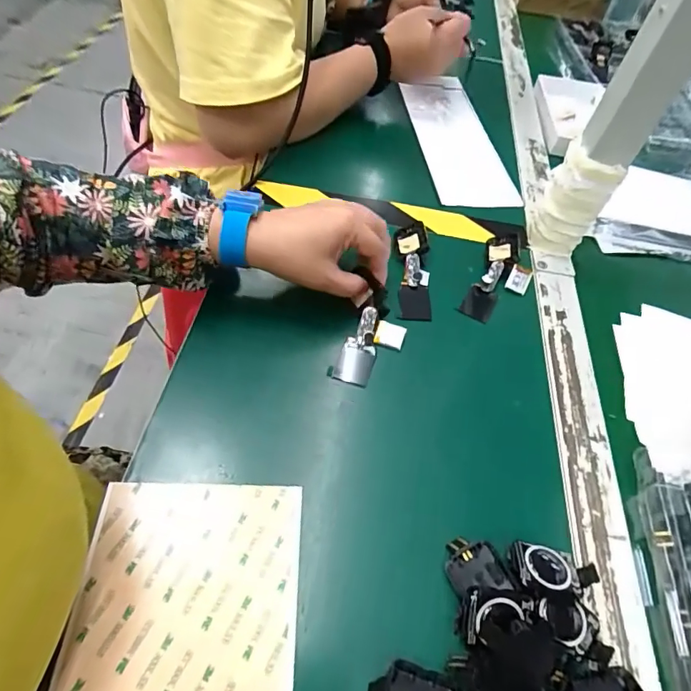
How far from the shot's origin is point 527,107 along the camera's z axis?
661 mm

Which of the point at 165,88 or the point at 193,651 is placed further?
the point at 165,88

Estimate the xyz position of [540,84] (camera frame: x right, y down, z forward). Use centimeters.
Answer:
(29.3, -39.2, 68.7)

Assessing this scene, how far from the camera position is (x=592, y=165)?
39.4 cm

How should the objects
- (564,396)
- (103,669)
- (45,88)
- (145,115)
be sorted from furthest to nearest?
(45,88)
(145,115)
(564,396)
(103,669)

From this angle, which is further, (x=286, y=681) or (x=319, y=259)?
(x=319, y=259)

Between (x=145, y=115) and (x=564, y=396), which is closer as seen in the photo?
(x=564, y=396)

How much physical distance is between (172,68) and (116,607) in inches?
23.09

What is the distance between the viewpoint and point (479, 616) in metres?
0.260

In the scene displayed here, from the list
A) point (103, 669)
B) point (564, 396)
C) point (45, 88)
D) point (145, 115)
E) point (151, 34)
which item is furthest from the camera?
point (45, 88)

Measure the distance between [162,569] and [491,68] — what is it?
808 millimetres

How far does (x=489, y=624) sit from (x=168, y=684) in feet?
0.578

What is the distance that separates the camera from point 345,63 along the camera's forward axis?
54.4 centimetres

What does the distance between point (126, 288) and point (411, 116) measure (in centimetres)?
89.2

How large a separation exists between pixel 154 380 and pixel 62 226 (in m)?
0.967

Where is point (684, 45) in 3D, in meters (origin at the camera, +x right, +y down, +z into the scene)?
(0.228, -0.202, 0.307)

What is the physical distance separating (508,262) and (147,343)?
3.443 ft

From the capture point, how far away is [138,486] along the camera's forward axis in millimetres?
300

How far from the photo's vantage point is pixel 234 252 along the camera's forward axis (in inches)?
13.96

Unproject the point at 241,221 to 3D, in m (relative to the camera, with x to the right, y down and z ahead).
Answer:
(-0.079, -0.094, 0.348)

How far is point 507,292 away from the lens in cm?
43.5

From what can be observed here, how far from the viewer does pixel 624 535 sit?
12.26 inches

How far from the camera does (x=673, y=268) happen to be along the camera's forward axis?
51.4 centimetres
